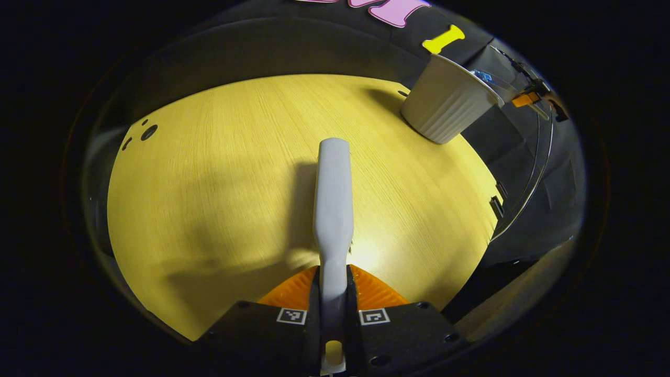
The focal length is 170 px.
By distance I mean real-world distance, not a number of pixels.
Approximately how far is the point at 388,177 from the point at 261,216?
0.17 m

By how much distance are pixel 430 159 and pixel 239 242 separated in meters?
0.34

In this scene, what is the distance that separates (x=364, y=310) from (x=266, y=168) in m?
0.18

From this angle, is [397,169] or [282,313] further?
[397,169]

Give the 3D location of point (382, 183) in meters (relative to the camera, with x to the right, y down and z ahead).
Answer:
(0.065, -0.015, 0.219)

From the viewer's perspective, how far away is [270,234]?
156mm

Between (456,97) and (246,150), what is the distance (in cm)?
35.7

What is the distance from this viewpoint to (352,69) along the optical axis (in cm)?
32.3

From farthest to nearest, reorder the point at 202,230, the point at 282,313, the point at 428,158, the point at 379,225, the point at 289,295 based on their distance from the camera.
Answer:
the point at 428,158 → the point at 379,225 → the point at 202,230 → the point at 289,295 → the point at 282,313

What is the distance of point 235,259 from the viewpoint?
0.14 m

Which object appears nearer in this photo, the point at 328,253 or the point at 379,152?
the point at 328,253

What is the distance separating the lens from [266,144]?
197 mm

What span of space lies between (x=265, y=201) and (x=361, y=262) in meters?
0.13

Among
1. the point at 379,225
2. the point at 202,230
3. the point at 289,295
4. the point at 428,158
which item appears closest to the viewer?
the point at 289,295

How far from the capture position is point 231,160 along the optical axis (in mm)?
176

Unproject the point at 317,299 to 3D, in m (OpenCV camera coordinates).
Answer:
(-0.011, 0.076, 0.085)

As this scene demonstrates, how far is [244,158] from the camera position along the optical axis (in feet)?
0.59

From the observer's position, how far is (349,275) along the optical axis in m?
0.11

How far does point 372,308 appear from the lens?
0.07 meters

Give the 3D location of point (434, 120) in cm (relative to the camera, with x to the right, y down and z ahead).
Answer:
(20.0, -16.5, 26.6)

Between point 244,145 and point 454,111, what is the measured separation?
0.36 metres

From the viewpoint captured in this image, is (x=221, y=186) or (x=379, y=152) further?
(x=379, y=152)

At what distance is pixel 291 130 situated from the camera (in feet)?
0.71
